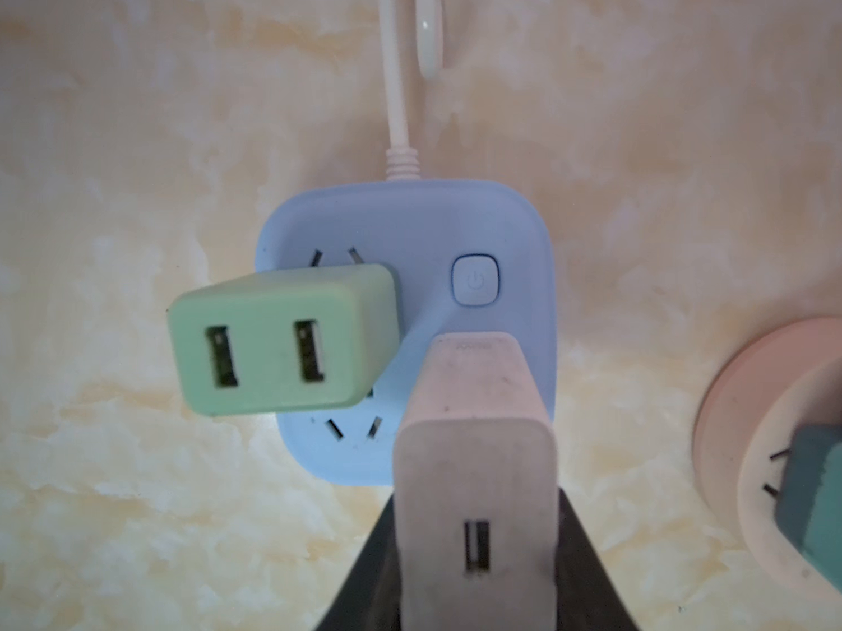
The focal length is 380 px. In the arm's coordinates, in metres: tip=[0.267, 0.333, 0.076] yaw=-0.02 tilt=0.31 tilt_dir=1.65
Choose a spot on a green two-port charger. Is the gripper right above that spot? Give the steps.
Green two-port charger: pixel (277, 346)
Where the gripper would land: (470, 514)
Error right in the image ≈ -0.041 m
Error up in the image ≈ 0.043 m
Image right, in the arm's axes = (cos(yaw), sin(yaw)) = (cos(-0.02), sin(-0.02)) = (1.000, -0.020)
Image up, in the arm's axes = (-sin(yaw), cos(yaw)) = (0.020, 1.000)
Move = error right × image right + error up × image up = -0.041 × (1.000, -0.020) + 0.043 × (0.020, 1.000) = (-0.040, 0.044) m
Target = tip + move = (0.267, 0.333) + (-0.040, 0.044) = (0.227, 0.377) m
Length of the move = √((-0.040)² + 0.044²) = 0.059 m
Lined up (within 0.02 m)? 0.059 ≥ 0.02, so no
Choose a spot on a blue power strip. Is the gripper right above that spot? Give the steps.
Blue power strip: pixel (516, 223)
Where the gripper would land: (470, 514)
Error right in the image ≈ 0.013 m
Error up in the image ≈ 0.068 m
Image right, in the arm's axes = (cos(yaw), sin(yaw)) = (cos(-0.02), sin(-0.02)) = (1.000, -0.020)
Image up, in the arm's axes = (-sin(yaw), cos(yaw)) = (0.020, 1.000)
Move = error right × image right + error up × image up = 0.013 × (1.000, -0.020) + 0.068 × (0.020, 1.000) = (0.014, 0.068) m
Target = tip + move = (0.267, 0.333) + (0.014, 0.068) = (0.281, 0.401) m
Length of the move = √(0.014² + 0.068²) = 0.069 m
Lined up (within 0.02 m)? 0.069 ≥ 0.02, so no
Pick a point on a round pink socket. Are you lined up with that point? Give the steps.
Round pink socket: pixel (748, 427)
Where the gripper would land: (470, 514)
Error right in the image ≈ 0.099 m
Error up in the image ≈ 0.001 m
Image right, in the arm's axes = (cos(yaw), sin(yaw)) = (cos(-0.02), sin(-0.02)) = (1.000, -0.020)
Image up, in the arm's axes = (-sin(yaw), cos(yaw)) = (0.020, 1.000)
Move = error right × image right + error up × image up = 0.099 × (1.000, -0.020) + 0.001 × (0.020, 1.000) = (0.099, -0.001) m
Target = tip + move = (0.267, 0.333) + (0.099, -0.001) = (0.366, 0.332) m
Length of the move = √(0.099² + (-0.001)²) = 0.099 m
Lined up (within 0.02 m)? 0.099 ≥ 0.02, so no
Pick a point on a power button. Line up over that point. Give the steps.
Power button: pixel (475, 279)
Where the gripper would land: (470, 514)
Error right in the image ≈ 0.000 m
Error up in the image ≈ 0.052 m
Image right, in the arm's axes = (cos(yaw), sin(yaw)) = (cos(-0.02), sin(-0.02)) = (1.000, -0.020)
Image up, in the arm's axes = (-sin(yaw), cos(yaw)) = (0.020, 1.000)
Move = error right × image right + error up × image up = 0.000 × (1.000, -0.020) + 0.052 × (0.020, 1.000) = (0.001, 0.052) m
Target = tip + move = (0.267, 0.333) + (0.001, 0.052) = (0.268, 0.385) m
Length of the move = √(0.001² + 0.052²) = 0.052 m
Lined up already (within 0.02 m)? 0.052 ≥ 0.02, so no
